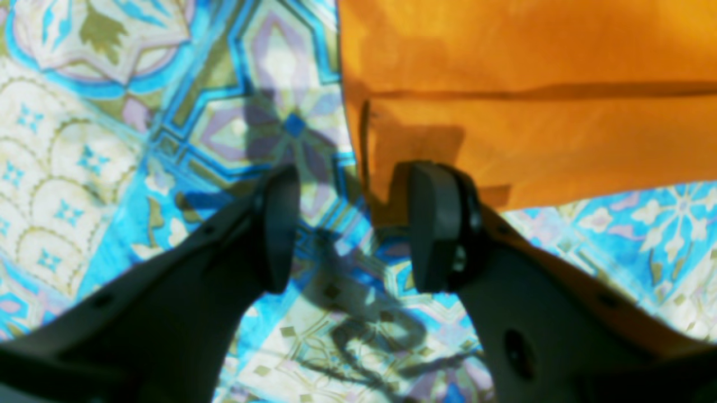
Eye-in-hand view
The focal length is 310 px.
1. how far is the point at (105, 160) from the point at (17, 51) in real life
I'd say 1.9 inches.
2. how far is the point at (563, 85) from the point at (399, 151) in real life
I'd say 2.9 inches.
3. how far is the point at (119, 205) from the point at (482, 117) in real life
I'd say 6.2 inches.
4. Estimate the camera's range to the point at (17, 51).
Roughly 4.4 inches from the viewpoint.
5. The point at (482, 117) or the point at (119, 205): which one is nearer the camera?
The point at (482, 117) is closest.
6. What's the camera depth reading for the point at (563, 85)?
The point at (563, 85) sits about 4.9 inches away.
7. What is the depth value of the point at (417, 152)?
4.5 inches.
